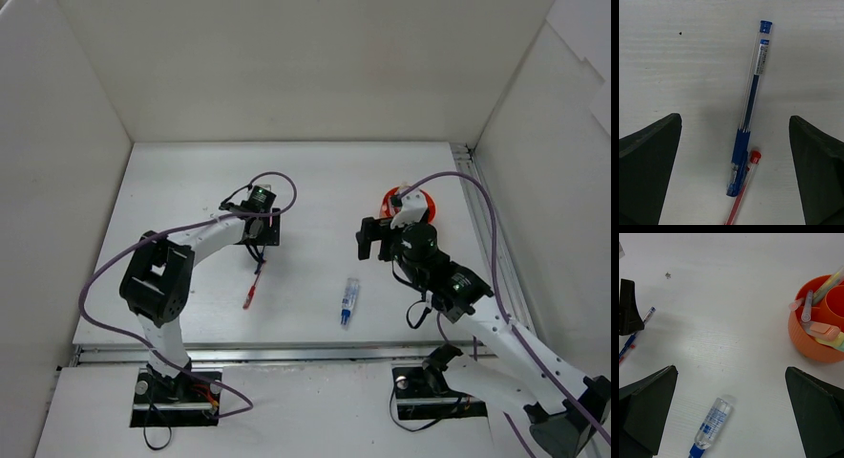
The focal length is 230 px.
Operator: With respect to the TCP, which is closer, the blue pen near (750, 95) or the red pen near (745, 185)?
Robot: blue pen
